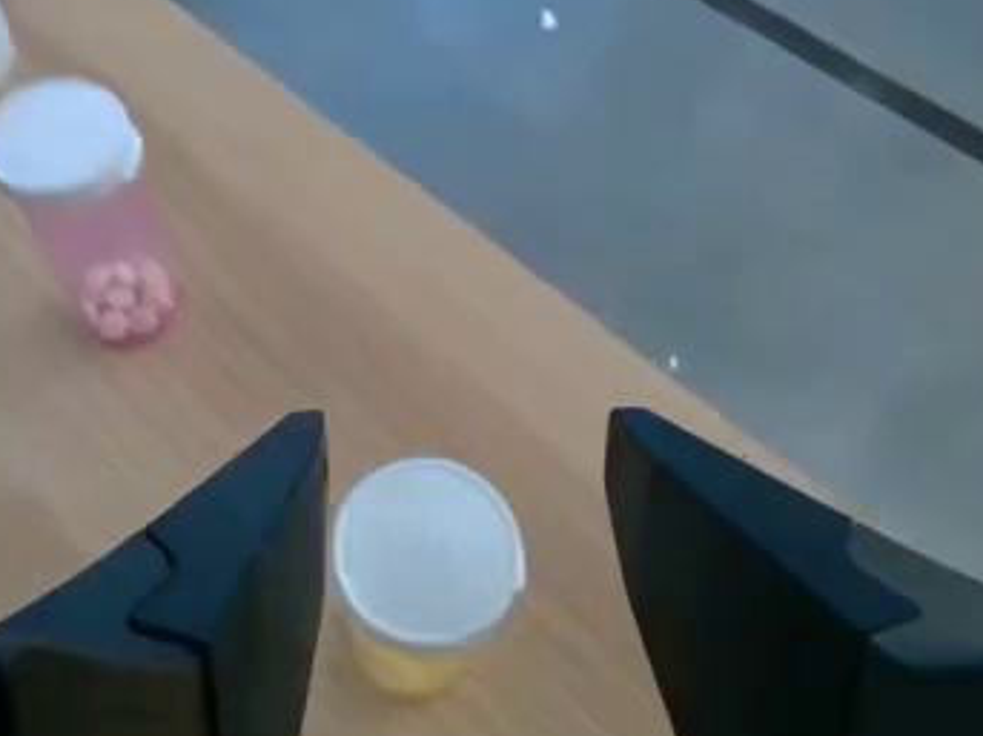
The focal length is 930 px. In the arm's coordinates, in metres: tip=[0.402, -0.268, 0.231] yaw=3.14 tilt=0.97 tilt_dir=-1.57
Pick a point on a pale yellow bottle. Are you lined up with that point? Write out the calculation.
Pale yellow bottle: at (419, 588)
Going straight down, the gripper lands at: (471, 518)
Error right in the image ≈ -0.008 m
Error up in the image ≈ -0.010 m
Image right, in the arm's axes = (cos(yaw), sin(yaw)) = (cos(3.14), sin(3.14)) = (-1.000, 0.002)
Image up, in the arm's axes = (-sin(yaw), cos(yaw)) = (-0.002, -1.000)
Move = error right × image right + error up × image up = -0.008 × (-1.000, 0.002) + (-0.010) × (-0.002, -1.000) = (0.008, 0.010) m
Goal = tip + move = (0.402, -0.268) + (0.008, 0.010) = (0.410, -0.258) m
Length of the move = √(0.008² + 0.010²) = 0.013 m
Lined up (within 0.02 m)? 0.013 < 0.02, so yes
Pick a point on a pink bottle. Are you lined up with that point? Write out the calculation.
Pink bottle: at (96, 230)
Going straight down, the gripper lands at: (471, 518)
Error right in the image ≈ -0.068 m
Error up in the image ≈ 0.064 m
Image right, in the arm's axes = (cos(yaw), sin(yaw)) = (cos(3.14), sin(3.14)) = (-1.000, 0.002)
Image up, in the arm's axes = (-sin(yaw), cos(yaw)) = (-0.002, -1.000)
Move = error right × image right + error up × image up = -0.068 × (-1.000, 0.002) + 0.064 × (-0.002, -1.000) = (0.068, -0.064) m
Goal = tip + move = (0.402, -0.268) + (0.068, -0.064) = (0.470, -0.332) m
Length of the move = √(0.068² + (-0.064)²) = 0.093 m
Lined up (within 0.02 m)? 0.093 ≥ 0.02, so no
